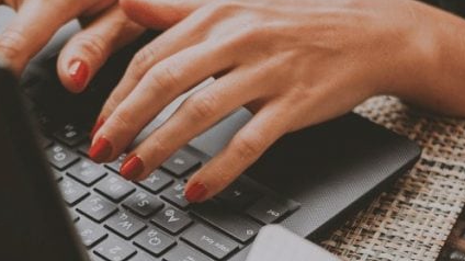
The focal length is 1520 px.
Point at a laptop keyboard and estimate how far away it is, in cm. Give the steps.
Pixel: (156, 220)
Opposite edges: (61, 193), (248, 242)
Span in the image = √((248 - 61)² + (242 - 193)²) = 193 px
Real span ≈ 8.9 cm
Depth = focal length · real span / span in the image = 1520 · 8.9 / 193 = 70.1 cm
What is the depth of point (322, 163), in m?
0.729
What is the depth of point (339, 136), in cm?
74.8
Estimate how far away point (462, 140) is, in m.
0.755
